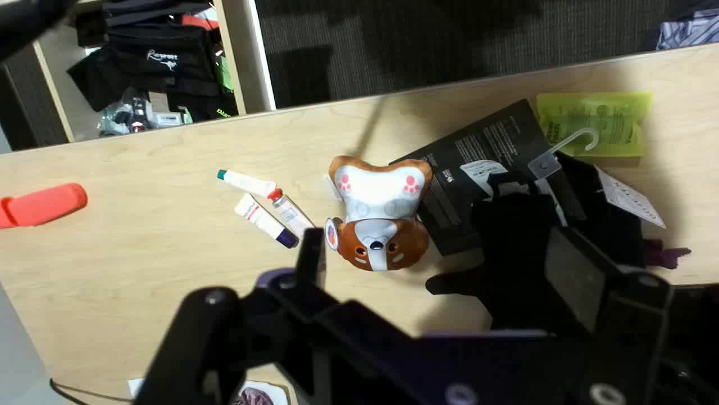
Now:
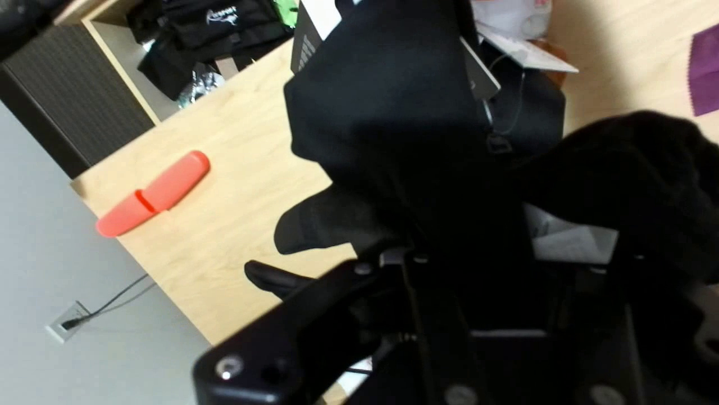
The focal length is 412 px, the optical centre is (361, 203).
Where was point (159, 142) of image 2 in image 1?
[42, 162]
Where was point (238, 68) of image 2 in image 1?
[168, 107]
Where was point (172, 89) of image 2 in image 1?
[98, 100]
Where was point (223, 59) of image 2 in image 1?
[157, 93]
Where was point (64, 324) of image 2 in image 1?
out of view
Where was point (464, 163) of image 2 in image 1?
moved
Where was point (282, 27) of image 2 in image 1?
[220, 88]
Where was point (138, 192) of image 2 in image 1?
[5, 200]
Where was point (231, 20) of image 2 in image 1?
[170, 65]
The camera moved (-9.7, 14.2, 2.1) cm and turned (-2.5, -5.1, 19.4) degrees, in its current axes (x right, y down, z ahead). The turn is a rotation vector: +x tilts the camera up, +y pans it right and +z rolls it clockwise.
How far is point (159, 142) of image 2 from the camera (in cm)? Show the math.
Match in image 1: (42, 162)
Lens distortion: small
Without the rotation = (42, 162) rotated by (2.5, 5.1, -19.4) degrees = (98, 243)
Shift in y = 243 - 142 = 101 px
Pixels from centre = 243 - 203 = 40 px
Depth = (focal length * move down - pixels from centre * move ahead) / shift = (412 * 14.2 - 40 * 2.1) / 101 = (5850.4 - 84) / 101 = 5766.4 / 101 = 57.1 cm
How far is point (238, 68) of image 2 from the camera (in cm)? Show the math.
Match in image 1: (168, 107)
Lens distortion: small
Without the rotation = (168, 107) rotated by (2.5, 5.1, -19.4) degrees = (186, 154)
Shift in y = 154 - 68 = 86 px
Pixels from centre = 154 - 203 = -49 px
Depth = (focal length * move down - pixels from centre * move ahead) / shift = (412 * 14.2 - (-49) * 2.1) / 86 = (5850.4 - (-102.9)) / 86 = 5953.3 / 86 = 69.2 cm
